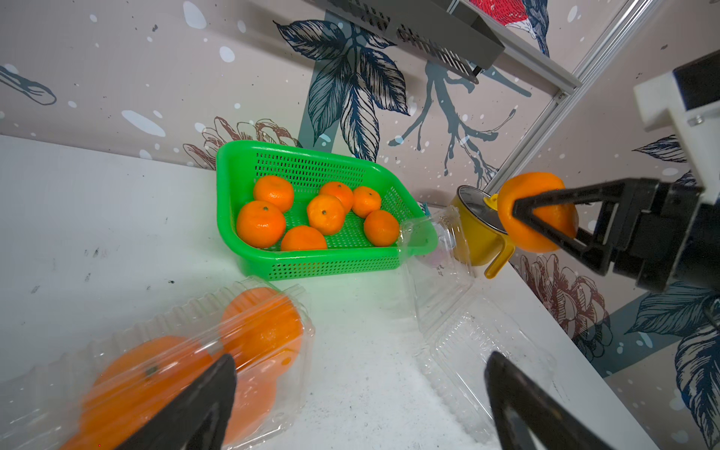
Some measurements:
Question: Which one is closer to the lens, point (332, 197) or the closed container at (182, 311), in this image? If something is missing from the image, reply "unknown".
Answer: the closed container at (182, 311)

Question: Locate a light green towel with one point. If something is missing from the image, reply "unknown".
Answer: unknown

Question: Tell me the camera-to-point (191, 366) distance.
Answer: 6.9 inches

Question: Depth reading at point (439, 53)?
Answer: 15.7 inches

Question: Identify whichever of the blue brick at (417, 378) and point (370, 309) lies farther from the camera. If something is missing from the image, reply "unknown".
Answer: unknown

